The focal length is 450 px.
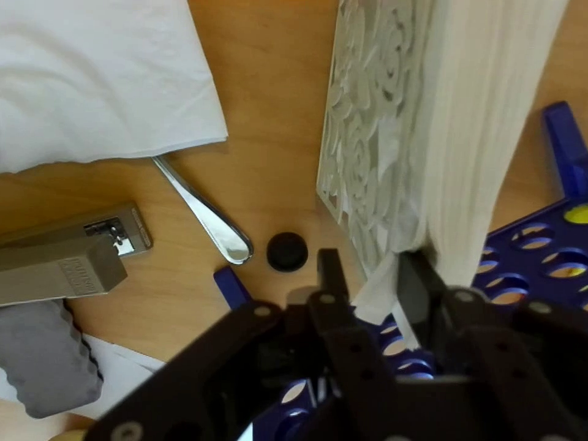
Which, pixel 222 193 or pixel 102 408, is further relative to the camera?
pixel 102 408

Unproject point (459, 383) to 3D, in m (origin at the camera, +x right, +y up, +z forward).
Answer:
(0.035, -0.035, 0.095)

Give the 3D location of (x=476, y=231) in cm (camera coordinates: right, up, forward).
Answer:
(6.5, -0.4, 16.0)

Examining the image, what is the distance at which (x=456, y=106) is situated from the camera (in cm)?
14.1

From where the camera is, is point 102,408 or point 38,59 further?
point 102,408

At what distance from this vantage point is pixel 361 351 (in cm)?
9.6

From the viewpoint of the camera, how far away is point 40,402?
13.80 inches

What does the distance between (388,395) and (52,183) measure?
291 mm

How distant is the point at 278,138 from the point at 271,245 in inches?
3.18

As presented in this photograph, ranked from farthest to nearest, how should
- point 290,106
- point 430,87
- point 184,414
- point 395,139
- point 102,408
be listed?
point 102,408, point 290,106, point 395,139, point 430,87, point 184,414

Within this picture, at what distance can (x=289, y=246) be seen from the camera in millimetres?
335

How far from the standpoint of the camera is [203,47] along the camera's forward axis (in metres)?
0.273

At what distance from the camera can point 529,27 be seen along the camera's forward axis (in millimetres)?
133

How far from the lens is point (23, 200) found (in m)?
0.306

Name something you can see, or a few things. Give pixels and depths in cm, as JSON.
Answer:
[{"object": "grey eraser-like block", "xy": [41, 362], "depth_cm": 33.7}, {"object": "stapler", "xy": [32, 263], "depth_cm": 27.0}]

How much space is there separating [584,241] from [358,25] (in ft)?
0.572

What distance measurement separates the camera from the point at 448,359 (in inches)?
4.82

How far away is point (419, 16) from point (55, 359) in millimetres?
340
